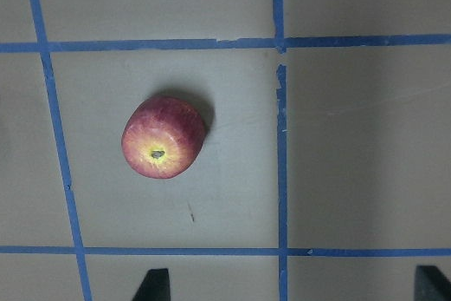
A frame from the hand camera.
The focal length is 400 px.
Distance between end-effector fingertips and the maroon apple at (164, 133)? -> 228 millimeters
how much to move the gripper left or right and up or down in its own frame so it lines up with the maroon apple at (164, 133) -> 98 millimeters left; 33 millimeters up
